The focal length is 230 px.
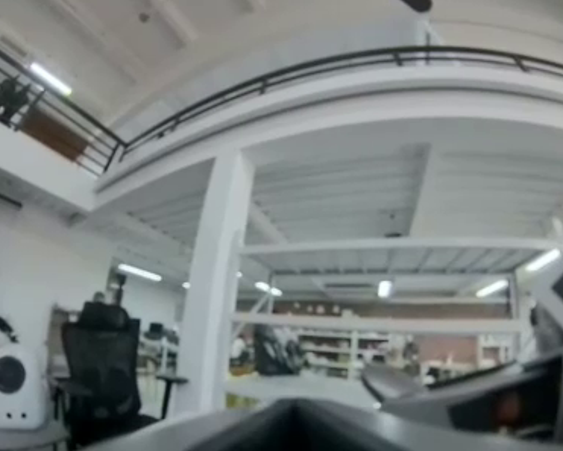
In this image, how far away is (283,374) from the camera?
1387mm

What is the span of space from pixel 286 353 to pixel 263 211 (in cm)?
180.0

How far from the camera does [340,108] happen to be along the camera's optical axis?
148.2 cm

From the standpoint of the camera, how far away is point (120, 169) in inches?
92.27

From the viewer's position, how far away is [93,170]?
2.90m

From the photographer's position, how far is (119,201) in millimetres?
2393

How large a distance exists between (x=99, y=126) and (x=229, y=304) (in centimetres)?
339.9

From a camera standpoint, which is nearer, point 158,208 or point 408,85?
point 408,85

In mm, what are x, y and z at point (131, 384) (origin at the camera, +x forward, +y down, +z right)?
(1002, 895, -928)

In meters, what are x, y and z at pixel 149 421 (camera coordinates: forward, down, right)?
(0.894, 1.073, -0.795)

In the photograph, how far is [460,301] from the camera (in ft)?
13.25

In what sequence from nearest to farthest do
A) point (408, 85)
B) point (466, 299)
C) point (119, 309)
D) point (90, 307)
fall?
point (90, 307) < point (119, 309) < point (408, 85) < point (466, 299)

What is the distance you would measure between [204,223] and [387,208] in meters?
2.01

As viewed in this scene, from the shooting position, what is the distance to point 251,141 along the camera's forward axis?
165.6cm

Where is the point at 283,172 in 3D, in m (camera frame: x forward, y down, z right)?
(2.239, -0.512, 0.013)

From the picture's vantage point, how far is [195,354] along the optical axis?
3.521 feet

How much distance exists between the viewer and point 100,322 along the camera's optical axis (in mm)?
1061

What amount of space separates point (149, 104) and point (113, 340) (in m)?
4.25

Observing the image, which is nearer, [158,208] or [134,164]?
[134,164]

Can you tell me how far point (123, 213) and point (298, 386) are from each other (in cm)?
324.1

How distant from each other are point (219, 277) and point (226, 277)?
0.223ft

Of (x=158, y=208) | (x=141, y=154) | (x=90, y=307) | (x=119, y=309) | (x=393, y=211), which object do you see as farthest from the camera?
(x=158, y=208)
